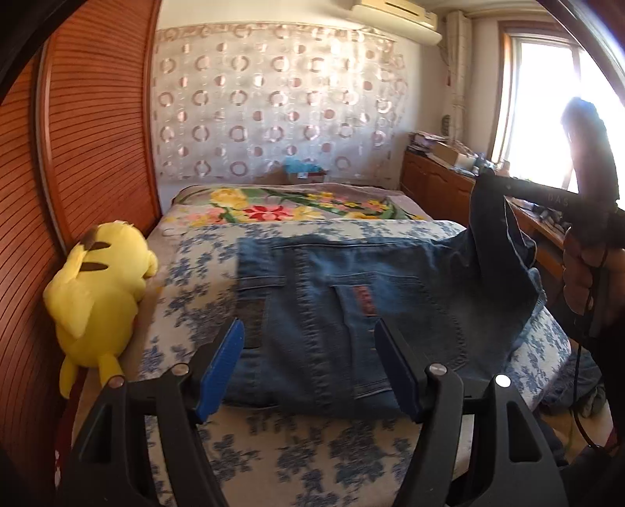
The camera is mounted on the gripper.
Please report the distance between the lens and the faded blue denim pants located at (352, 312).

The depth is 22.7 cm.

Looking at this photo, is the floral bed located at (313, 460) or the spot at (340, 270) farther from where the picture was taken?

The spot at (340, 270) is further away.

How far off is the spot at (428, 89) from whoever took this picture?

The spot at (428, 89) sits about 173.8 cm away.

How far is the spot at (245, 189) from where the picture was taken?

Looks like 128.4 cm.

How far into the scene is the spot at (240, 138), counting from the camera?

The depth is 177.1 cm.

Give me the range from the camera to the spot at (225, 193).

Somewhere near 122.4 cm.

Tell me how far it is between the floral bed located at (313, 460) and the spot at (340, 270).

Close to 21.9 cm.

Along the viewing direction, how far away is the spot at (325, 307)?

23.8 cm.

